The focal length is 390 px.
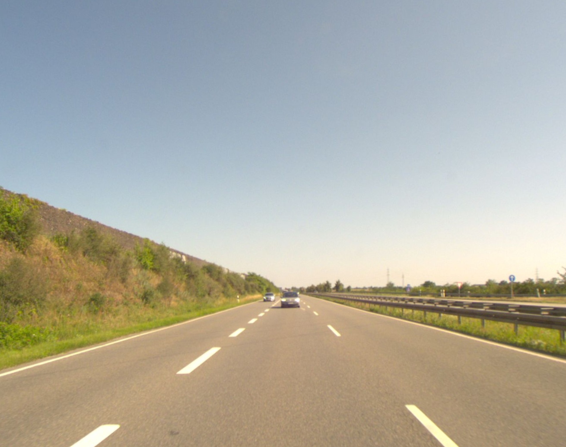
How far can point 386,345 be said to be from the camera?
35.4 feet

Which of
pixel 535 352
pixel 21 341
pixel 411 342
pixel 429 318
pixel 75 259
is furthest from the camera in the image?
pixel 75 259

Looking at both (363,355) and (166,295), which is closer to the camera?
(363,355)

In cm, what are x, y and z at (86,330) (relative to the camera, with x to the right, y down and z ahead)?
(-883, 486, 1728)

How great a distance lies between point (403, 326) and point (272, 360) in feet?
28.6

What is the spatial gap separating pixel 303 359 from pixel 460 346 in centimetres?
452

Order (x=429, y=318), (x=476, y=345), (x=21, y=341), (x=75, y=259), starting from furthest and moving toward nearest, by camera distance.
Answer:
(x=75, y=259)
(x=429, y=318)
(x=21, y=341)
(x=476, y=345)

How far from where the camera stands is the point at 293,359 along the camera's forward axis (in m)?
8.99

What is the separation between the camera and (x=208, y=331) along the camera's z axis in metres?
16.7

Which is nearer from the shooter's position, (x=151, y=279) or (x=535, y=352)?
(x=535, y=352)

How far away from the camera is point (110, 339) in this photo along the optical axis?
46.3ft

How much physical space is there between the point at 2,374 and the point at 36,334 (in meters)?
6.18

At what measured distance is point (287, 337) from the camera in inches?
516

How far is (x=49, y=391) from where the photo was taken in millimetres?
6854

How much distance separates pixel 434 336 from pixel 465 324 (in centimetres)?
317

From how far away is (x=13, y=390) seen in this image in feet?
23.1

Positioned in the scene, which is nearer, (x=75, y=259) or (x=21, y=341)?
(x=21, y=341)

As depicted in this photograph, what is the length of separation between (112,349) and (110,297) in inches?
487

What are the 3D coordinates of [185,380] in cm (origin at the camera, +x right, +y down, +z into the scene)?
(-192, 308, 730)

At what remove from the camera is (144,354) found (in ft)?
35.1

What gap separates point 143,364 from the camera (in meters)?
9.11

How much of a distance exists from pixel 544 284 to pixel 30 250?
61.7 meters

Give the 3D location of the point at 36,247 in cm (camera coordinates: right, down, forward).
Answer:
(-1193, 130, 1943)
